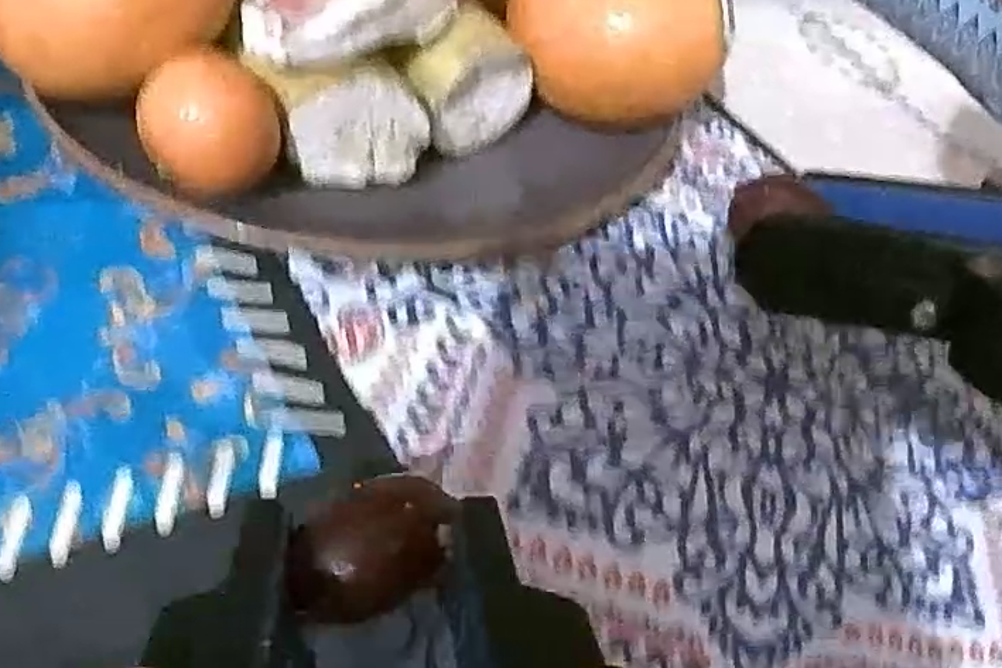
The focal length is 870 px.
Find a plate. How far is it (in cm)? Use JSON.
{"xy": [419, 222], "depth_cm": 20.2}
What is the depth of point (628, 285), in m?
0.208
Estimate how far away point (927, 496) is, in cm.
16.7
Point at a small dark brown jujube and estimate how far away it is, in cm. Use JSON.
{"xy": [369, 557], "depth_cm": 11.7}
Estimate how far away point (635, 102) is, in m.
0.218
